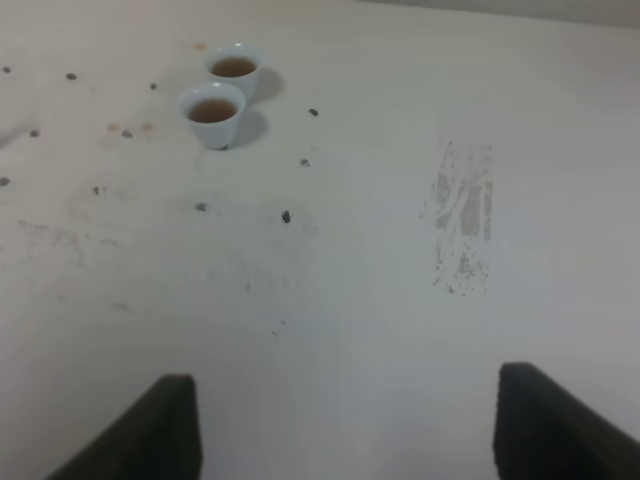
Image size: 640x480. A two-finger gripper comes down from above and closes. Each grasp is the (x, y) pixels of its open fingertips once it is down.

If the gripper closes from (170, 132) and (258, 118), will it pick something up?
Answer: Yes

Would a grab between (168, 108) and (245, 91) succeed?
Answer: No

